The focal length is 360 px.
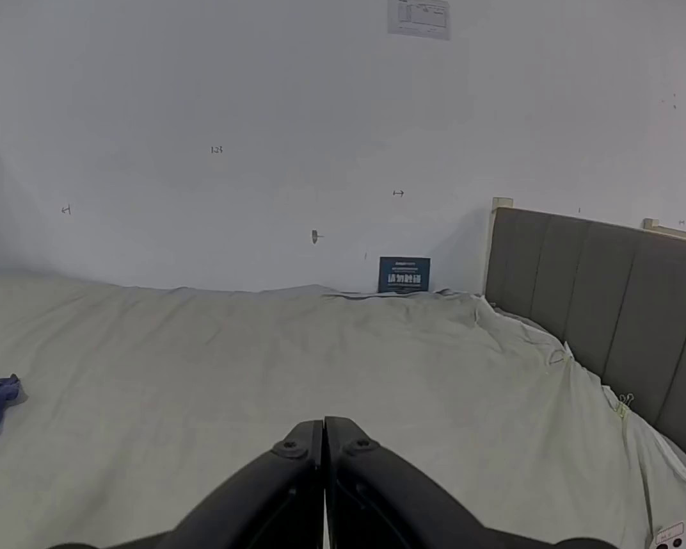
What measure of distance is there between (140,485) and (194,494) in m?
0.07

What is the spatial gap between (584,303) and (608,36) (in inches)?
51.02

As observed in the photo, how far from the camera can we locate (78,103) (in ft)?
3.40

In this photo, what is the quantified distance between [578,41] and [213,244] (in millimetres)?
1611

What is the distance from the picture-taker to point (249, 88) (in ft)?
3.52

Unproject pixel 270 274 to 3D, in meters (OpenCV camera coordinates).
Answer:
(-0.247, 0.001, 1.220)

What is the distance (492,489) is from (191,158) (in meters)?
1.21

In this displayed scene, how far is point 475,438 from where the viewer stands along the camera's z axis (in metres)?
0.46

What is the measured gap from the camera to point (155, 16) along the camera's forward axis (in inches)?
38.65

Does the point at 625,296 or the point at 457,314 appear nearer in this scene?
the point at 625,296

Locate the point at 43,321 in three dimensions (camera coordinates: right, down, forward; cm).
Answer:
(-75.9, 12.6, 71.1)

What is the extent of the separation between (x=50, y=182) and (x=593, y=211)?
216.2 centimetres

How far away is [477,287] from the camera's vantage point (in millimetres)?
1260

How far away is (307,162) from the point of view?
1.14 meters

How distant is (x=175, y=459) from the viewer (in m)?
0.40

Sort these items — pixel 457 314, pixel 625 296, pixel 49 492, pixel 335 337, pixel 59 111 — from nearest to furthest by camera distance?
pixel 49 492 → pixel 625 296 → pixel 335 337 → pixel 457 314 → pixel 59 111

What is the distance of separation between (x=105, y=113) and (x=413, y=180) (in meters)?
1.14

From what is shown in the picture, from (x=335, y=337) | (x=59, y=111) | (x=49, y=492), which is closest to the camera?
(x=49, y=492)

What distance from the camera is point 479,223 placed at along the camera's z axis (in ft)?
3.97

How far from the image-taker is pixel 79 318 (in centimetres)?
76.8

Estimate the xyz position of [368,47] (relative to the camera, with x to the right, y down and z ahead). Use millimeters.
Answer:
(92, -756, 1058)

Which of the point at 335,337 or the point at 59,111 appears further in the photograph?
the point at 59,111

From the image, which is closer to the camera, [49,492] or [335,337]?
[49,492]
